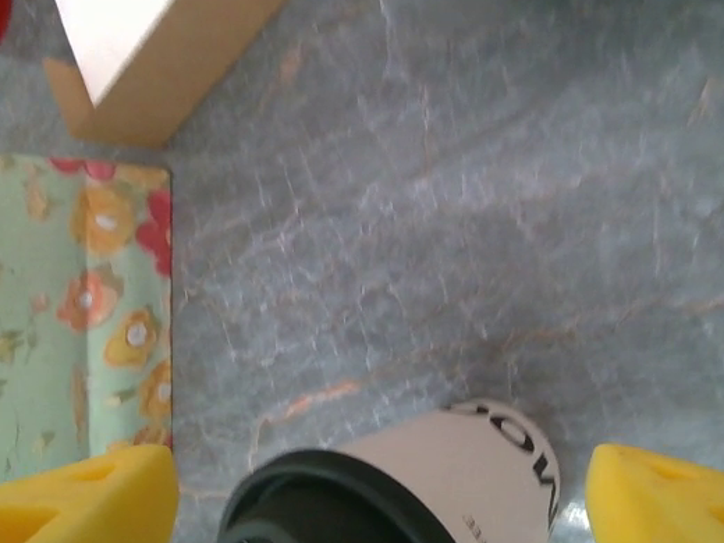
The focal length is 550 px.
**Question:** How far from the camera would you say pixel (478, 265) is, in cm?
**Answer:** 23.1 cm

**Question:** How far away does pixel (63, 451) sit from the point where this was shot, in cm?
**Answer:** 30.5 cm

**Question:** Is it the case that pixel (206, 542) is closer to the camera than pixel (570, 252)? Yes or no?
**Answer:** no

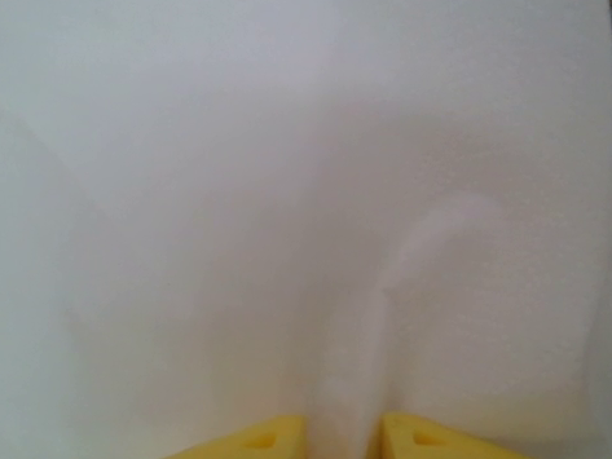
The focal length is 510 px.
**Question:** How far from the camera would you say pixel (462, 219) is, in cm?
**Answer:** 10.0 cm

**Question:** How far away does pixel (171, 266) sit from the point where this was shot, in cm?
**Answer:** 11.1 cm

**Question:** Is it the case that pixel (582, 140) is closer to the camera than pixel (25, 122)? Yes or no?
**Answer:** yes

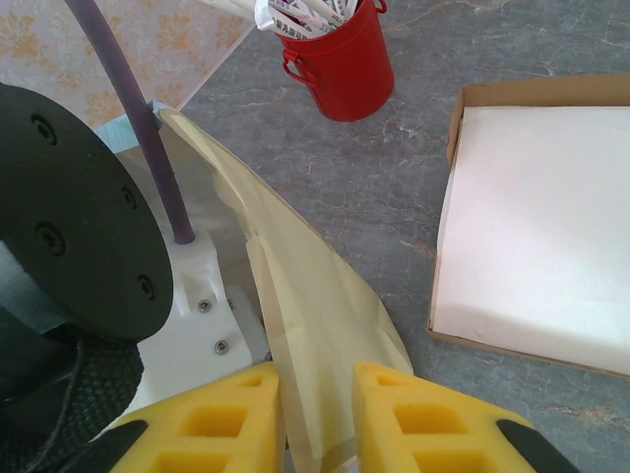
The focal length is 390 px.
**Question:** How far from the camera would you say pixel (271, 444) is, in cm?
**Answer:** 7.0 cm

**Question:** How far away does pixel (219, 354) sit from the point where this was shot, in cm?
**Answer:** 15.6 cm

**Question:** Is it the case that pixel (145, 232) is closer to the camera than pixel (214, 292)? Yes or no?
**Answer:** yes

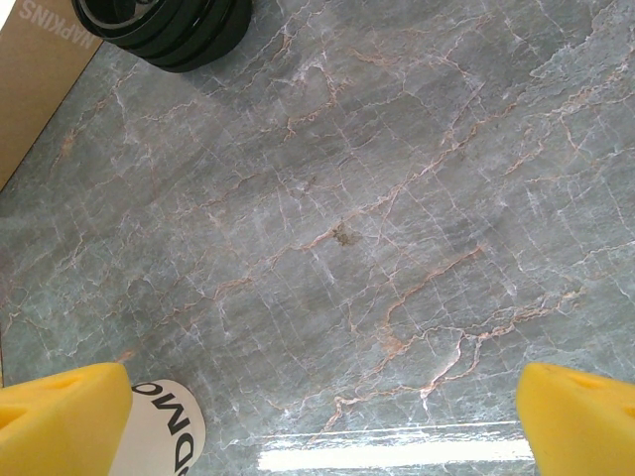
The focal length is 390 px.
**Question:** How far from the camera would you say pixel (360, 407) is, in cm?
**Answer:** 21.2 cm

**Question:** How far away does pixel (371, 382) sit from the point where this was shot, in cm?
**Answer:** 21.0 cm

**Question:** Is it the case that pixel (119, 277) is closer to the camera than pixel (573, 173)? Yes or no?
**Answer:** no

